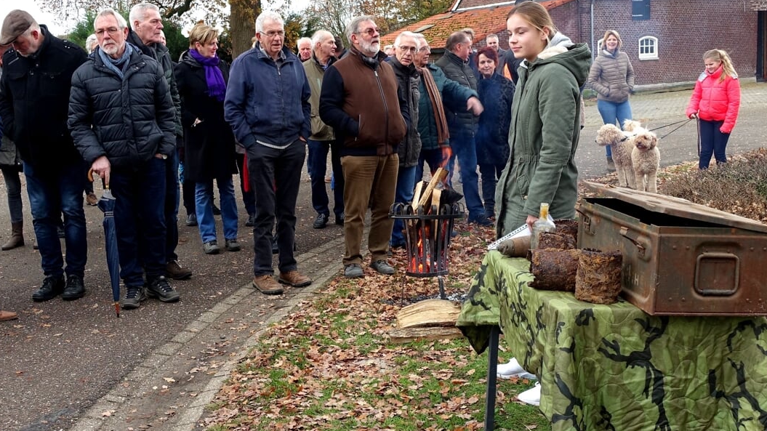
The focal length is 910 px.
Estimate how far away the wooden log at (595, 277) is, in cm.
338.3
